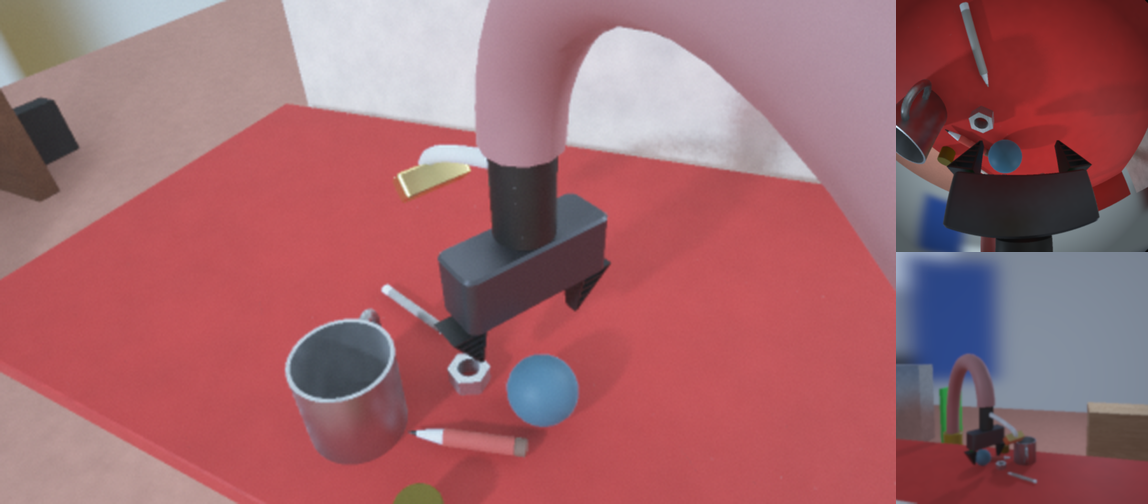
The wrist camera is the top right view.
Find the depth of the nut at (x=979, y=123). Answer: 16.0 centimetres
Give me the range from the camera to point (x=1058, y=123). Answer: 18.2 centimetres
Which sits in front relative to the camera, the pen at (x=973, y=41) or the ball at (x=1005, y=156)? Answer: the pen
Is point (x=1051, y=3) at a shallower depth than the cylinder at (x=946, y=155)? Reply YES or NO. Answer: YES
What depth would a depth sensor at the camera report for point (x=1002, y=52)? Answer: 10.6 centimetres
I need to know which is nearer the camera, the marker at (x=965, y=141) or the mug at (x=915, y=125). Answer: the mug
Based on this photo, what's the distance between the mug at (x=915, y=125) and point (x=1058, y=123)? Answer: 19.9 centimetres
